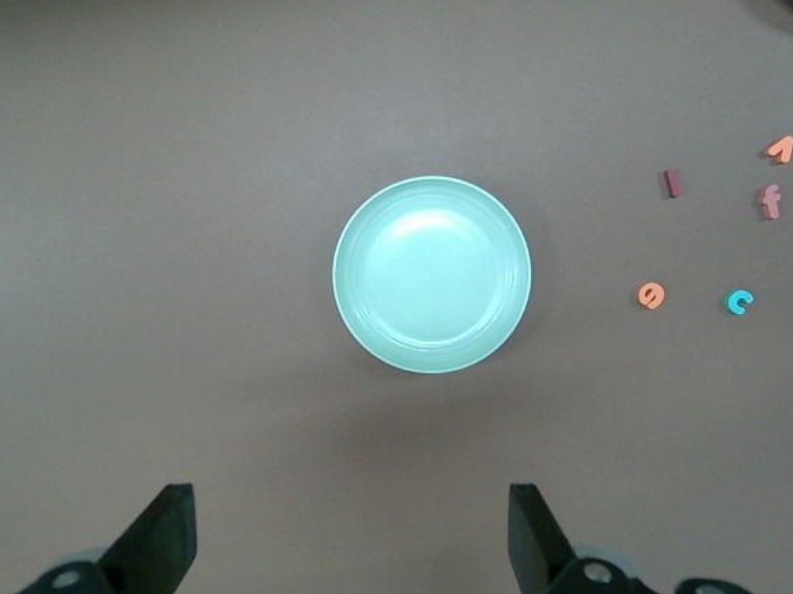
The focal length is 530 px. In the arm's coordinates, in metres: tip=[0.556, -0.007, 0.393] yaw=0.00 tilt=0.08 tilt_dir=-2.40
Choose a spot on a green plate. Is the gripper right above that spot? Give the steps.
Green plate: at (432, 266)
Spot straight below the gripper: (400, 300)
Offset right in the picture ≈ 0.034 m
Offset up in the picture ≈ 0.034 m
Picture right, in the arm's axes = (cos(yaw), sin(yaw)) = (cos(0.00), sin(0.00)) = (1.000, 0.000)
Picture up, in the arm's axes = (-sin(yaw), cos(yaw)) = (0.000, 1.000)
Move = offset right · picture right + offset up · picture up = 0.034 · (1.000, 0.000) + 0.034 · (0.000, 1.000) = (0.034, 0.034) m
Target = tip + move = (0.556, -0.007) + (0.034, 0.034) = (0.590, 0.027) m
Distance to move = √(0.034² + 0.034²) = 0.048 m
Lined up (within 0.02 m)? 0.048 ≥ 0.02, so no
